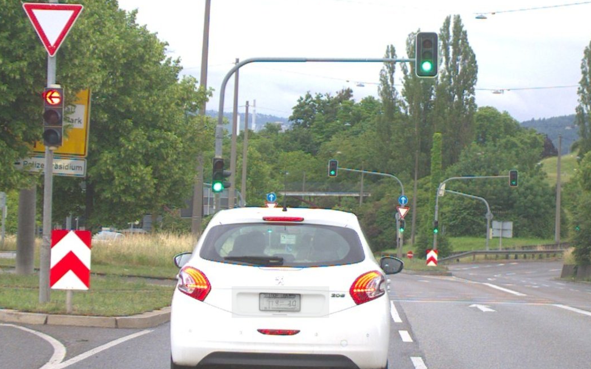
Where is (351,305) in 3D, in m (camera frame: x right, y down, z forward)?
(0.40, 0.86, 13.92)

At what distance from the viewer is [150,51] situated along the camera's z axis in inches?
2166

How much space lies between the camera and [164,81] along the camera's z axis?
56497 mm

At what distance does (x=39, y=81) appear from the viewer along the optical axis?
4224 centimetres

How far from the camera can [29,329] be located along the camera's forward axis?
75.0ft

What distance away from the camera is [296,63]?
4613 cm

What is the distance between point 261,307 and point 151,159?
134 feet

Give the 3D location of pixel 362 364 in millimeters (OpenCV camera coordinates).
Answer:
(477, 1274, 13797)

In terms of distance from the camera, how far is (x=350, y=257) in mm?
13965

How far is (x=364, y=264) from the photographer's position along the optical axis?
13997 mm

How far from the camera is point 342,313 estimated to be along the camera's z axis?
13912 mm

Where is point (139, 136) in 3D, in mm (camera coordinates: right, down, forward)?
(-4425, -1336, 55045)

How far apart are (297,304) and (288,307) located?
8 cm

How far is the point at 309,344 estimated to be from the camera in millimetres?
13793
